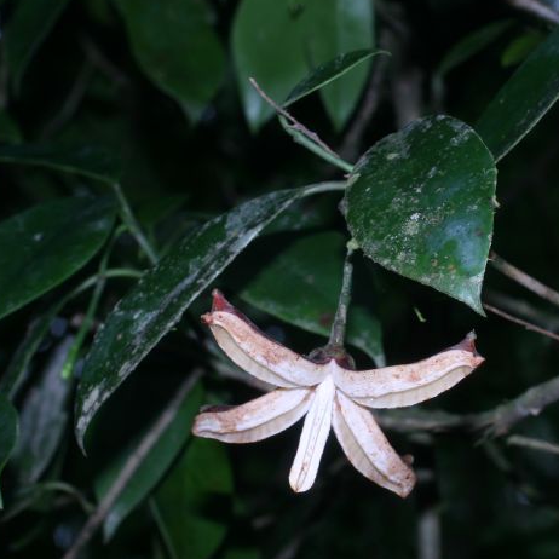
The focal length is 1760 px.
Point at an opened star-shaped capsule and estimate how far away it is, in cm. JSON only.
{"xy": [326, 398], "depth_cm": 34.7}
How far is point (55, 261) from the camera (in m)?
0.42
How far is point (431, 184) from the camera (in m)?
0.32
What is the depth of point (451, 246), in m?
0.31
